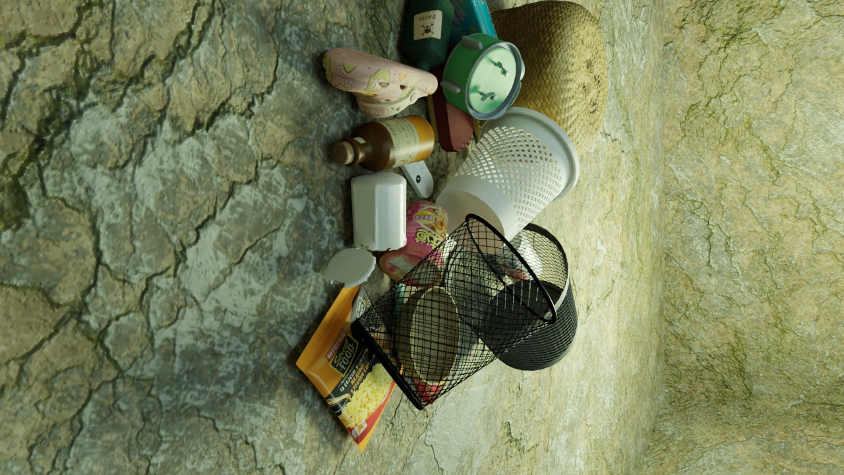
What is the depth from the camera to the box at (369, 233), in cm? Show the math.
Opposite edges: (388, 171), (356, 285)
Real size across the view: about 16.0 cm
Size in the image = sqrt((388 - 356)^2 + (285 - 171)^2) = 118 px
Focal length: about 610 px
Distance = focal length * real size / size in the image = 610 * 16.0 / 118 = 82.7 cm
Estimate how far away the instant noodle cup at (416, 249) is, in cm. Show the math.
Opposite edges: (435, 203), (393, 280)
Real size across the view: about 13.4 cm
Size in the image = sqrt((435 - 393)^2 + (280 - 203)^2) = 88 px
Distance = focal length * real size / size in the image = 610 * 13.4 / 88 = 92.9 cm
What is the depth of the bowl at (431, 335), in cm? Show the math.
Opposite edges: (435, 286), (430, 383)
Real size across the view: about 15.3 cm
Size in the image = sqrt((435 - 430)^2 + (383 - 286)^2) = 97 px
Distance = focal length * real size / size in the image = 610 * 15.3 / 97 = 96.2 cm
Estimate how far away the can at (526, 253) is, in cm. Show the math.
Opposite edges: (518, 233), (539, 276)
Real size across the view: about 9.9 cm
Size in the image = sqrt((539 - 518)^2 + (276 - 233)^2) = 48 px
Distance = focal length * real size / size in the image = 610 * 9.9 / 48 = 125.8 cm
